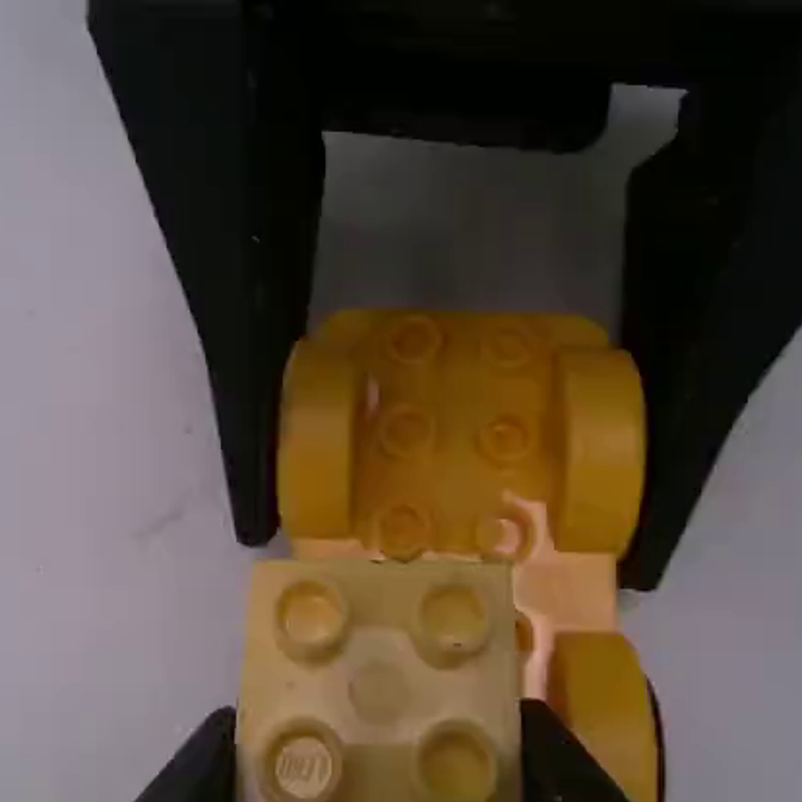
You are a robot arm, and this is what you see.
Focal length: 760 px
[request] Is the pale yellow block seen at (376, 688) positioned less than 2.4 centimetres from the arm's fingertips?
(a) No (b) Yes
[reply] b
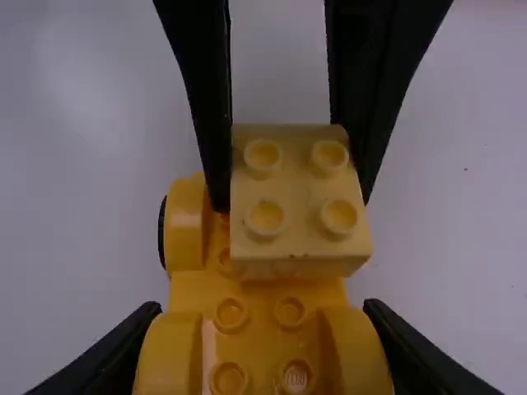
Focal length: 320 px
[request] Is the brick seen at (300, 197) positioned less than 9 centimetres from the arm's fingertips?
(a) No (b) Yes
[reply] b
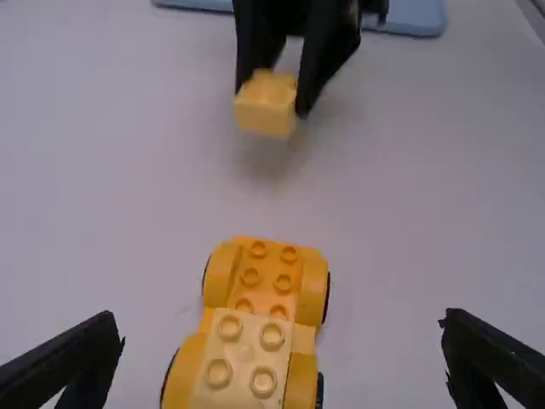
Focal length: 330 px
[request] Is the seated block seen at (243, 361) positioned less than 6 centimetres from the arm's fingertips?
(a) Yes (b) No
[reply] a
